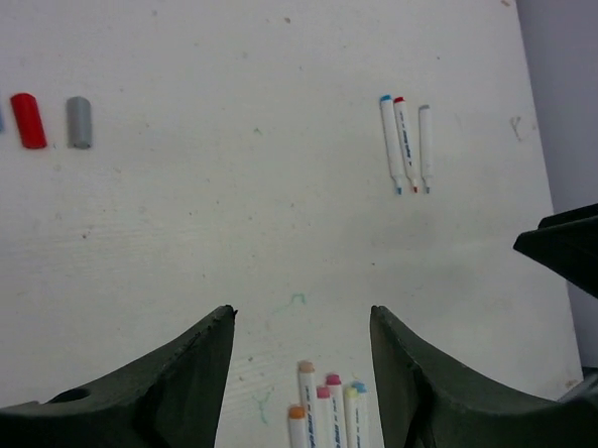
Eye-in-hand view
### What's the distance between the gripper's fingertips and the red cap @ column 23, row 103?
8.6 inches

